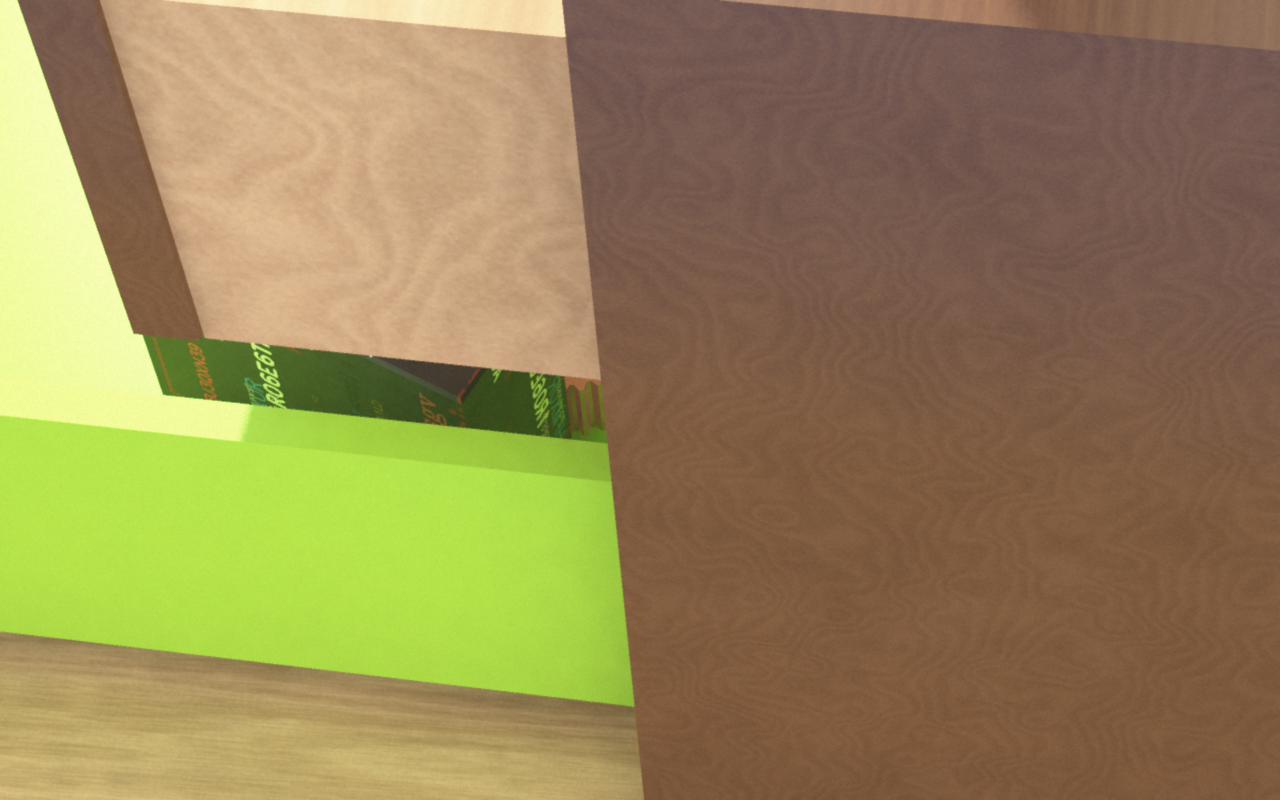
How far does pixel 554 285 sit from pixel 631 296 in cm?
3.9

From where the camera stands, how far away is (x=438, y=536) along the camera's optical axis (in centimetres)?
56.1

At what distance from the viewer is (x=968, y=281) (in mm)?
427

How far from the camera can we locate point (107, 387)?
2.152ft

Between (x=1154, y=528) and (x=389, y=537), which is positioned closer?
(x=1154, y=528)

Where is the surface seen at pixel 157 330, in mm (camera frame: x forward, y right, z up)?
(508, -83, 12)

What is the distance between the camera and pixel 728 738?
572mm

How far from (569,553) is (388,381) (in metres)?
0.051

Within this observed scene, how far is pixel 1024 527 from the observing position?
0.485 meters

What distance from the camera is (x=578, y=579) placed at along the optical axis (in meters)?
0.567

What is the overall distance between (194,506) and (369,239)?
109mm

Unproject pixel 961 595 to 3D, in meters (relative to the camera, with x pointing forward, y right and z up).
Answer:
(0.508, 0.056, -0.034)

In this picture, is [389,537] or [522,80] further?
[389,537]

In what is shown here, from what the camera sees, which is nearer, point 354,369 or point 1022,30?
point 1022,30

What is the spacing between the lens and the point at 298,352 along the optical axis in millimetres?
585

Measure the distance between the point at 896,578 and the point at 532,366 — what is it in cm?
7.3

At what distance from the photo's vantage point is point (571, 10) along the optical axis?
1.272 feet

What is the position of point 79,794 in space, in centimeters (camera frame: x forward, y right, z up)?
(62.0, -11.8, -8.3)

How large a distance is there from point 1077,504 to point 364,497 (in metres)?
0.144

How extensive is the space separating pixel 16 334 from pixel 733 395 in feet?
0.836

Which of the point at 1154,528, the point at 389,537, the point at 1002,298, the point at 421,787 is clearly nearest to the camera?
the point at 1002,298

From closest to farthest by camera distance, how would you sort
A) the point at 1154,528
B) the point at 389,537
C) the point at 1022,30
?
the point at 1022,30 → the point at 1154,528 → the point at 389,537

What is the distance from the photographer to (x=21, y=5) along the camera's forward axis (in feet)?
1.425
